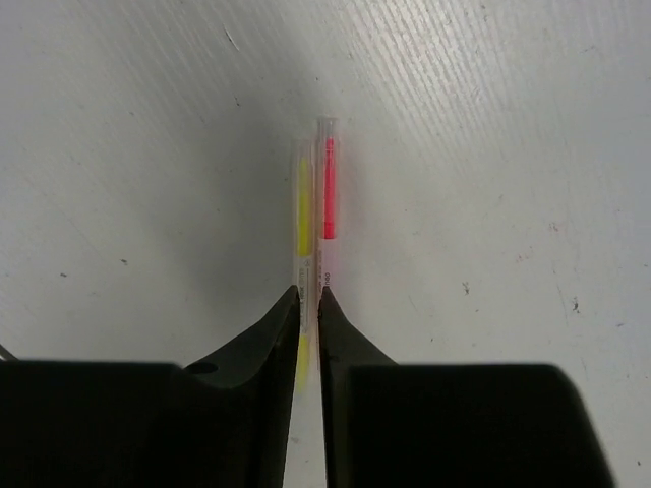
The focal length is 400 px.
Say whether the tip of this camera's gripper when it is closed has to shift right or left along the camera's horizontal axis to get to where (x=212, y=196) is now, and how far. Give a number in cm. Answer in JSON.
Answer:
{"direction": "left", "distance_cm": 4.7}

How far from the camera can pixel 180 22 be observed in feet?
0.507

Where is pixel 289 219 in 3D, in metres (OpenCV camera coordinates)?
(-0.017, -0.015, 0.191)

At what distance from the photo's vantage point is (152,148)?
6.97 inches

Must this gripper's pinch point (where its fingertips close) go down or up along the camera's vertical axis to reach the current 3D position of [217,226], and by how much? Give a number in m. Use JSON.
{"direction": "up", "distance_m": 0.028}

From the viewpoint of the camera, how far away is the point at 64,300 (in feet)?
0.703

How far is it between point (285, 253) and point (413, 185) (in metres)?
0.070

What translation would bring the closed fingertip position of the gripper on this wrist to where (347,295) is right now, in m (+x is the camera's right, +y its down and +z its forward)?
(0.018, 0.007, 0.061)

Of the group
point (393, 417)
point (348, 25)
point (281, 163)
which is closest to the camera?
point (393, 417)

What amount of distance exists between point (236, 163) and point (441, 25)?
0.102 metres

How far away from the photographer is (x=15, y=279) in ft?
0.683

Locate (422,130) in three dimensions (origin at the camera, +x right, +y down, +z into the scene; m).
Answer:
(0.042, -0.052, 0.173)

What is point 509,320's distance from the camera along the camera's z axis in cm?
21.7

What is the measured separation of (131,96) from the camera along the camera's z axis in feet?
0.547

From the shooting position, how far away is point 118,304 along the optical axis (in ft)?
0.705

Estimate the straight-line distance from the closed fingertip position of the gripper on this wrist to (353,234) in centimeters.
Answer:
5.5

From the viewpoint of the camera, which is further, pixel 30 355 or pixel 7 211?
pixel 30 355

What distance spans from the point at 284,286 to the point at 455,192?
97mm

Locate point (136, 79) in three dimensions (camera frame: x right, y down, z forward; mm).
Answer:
(-79, -71, 164)

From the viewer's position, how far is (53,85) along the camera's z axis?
0.542 ft

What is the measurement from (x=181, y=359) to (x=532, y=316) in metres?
0.200

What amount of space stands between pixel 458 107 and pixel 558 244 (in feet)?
0.289

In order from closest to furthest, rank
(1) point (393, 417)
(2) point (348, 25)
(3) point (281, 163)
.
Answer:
(1) point (393, 417)
(2) point (348, 25)
(3) point (281, 163)

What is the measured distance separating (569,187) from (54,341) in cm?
28.5

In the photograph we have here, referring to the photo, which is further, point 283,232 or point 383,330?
point 383,330

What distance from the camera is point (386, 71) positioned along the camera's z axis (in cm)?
16.2

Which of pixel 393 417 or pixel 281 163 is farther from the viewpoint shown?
pixel 281 163
